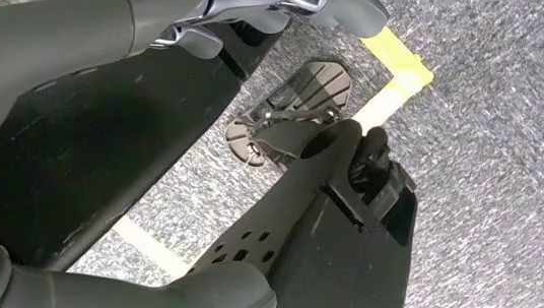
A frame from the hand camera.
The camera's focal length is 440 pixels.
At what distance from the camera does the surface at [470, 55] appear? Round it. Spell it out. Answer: seventy-two centimetres
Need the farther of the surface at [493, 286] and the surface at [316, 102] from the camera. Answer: the surface at [493, 286]
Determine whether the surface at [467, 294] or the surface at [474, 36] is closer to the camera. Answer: the surface at [474, 36]
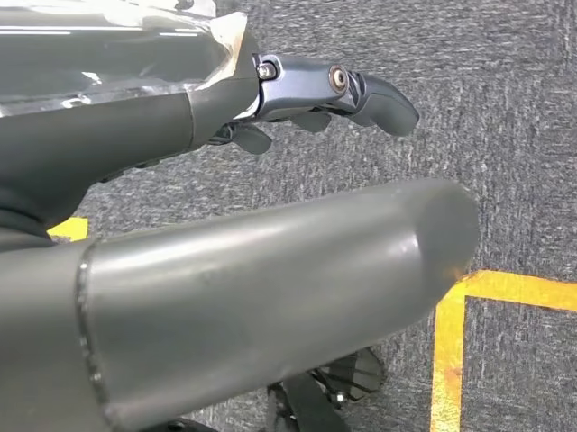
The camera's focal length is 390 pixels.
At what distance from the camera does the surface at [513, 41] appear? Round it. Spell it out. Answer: sixty-four centimetres
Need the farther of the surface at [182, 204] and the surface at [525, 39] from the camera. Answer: the surface at [182, 204]
